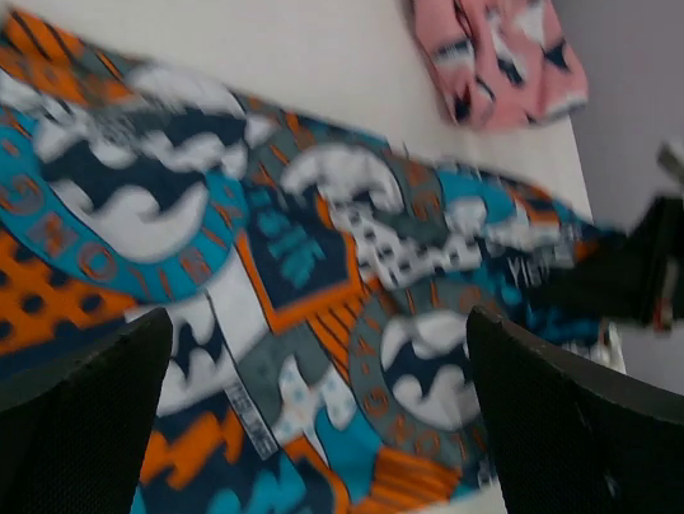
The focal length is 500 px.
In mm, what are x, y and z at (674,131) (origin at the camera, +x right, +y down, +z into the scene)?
(460, -174, 701)

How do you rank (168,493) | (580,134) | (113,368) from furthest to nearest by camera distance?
1. (580,134)
2. (168,493)
3. (113,368)

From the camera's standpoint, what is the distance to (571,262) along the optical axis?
409mm

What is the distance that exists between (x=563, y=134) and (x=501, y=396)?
0.665 m

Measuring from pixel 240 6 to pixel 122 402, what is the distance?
13.65 inches

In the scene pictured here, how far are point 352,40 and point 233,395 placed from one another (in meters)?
0.326

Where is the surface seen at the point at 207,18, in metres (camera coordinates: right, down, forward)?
(-0.098, -0.173, 0.352)

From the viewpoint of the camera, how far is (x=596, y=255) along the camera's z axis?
40.1cm

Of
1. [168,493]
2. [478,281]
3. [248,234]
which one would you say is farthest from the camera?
[478,281]

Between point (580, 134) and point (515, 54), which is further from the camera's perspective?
point (580, 134)

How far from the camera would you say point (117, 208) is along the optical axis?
274mm

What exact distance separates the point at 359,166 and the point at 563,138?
1.466 feet

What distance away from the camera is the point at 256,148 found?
0.344 metres

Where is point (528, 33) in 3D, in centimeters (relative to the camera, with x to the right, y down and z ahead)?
(22.8, -27.5, 61.6)

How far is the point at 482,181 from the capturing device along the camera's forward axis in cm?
39.2

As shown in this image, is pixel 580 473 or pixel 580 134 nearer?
pixel 580 473

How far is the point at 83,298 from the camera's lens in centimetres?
25.7

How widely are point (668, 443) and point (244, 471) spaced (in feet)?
0.905

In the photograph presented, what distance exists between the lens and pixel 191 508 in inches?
10.70

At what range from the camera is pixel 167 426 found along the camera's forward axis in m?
0.273

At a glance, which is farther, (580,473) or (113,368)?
(113,368)

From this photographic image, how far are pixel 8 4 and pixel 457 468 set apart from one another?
43.4cm

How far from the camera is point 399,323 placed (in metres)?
0.395
